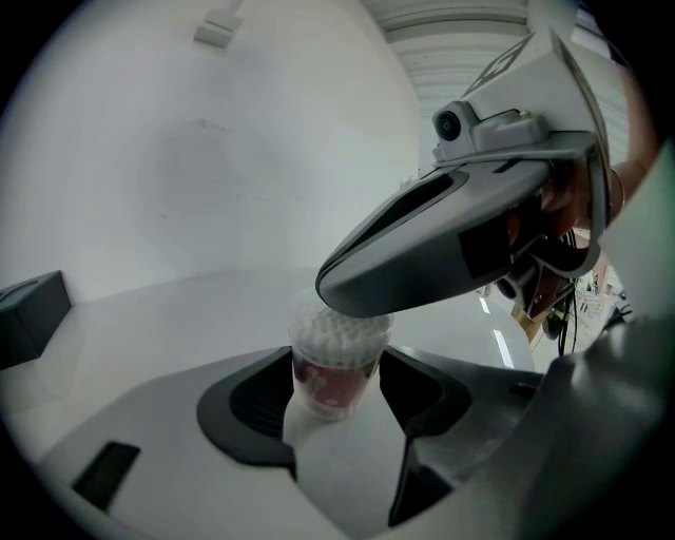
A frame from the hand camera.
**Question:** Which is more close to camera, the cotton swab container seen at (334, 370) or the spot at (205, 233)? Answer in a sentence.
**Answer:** Out of the cotton swab container seen at (334, 370) and the spot at (205, 233), closest to the camera is the cotton swab container seen at (334, 370).

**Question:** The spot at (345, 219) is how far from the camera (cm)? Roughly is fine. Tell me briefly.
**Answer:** The spot at (345, 219) lies at roughly 63cm from the camera.

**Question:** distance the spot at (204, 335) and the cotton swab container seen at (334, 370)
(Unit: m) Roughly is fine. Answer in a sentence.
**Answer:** The cotton swab container seen at (334, 370) lies at a distance from the spot at (204, 335) of about 0.17m.

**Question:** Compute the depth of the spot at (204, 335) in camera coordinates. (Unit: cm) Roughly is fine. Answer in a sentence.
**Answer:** Looking through the camera, the spot at (204, 335) is about 14cm away.

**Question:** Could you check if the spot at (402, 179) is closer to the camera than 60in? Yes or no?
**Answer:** Yes

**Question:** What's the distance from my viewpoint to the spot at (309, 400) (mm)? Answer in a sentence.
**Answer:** The spot at (309, 400) has a depth from the camera of 81mm.

